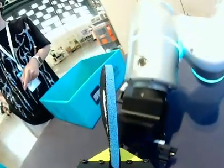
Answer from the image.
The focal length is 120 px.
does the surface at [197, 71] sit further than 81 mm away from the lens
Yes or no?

yes

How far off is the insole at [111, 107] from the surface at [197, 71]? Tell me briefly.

Best guess: 198 mm.

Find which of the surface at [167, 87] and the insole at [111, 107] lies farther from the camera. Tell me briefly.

The surface at [167, 87] lies farther out.

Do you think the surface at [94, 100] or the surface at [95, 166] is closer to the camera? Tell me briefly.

That would be the surface at [95, 166].

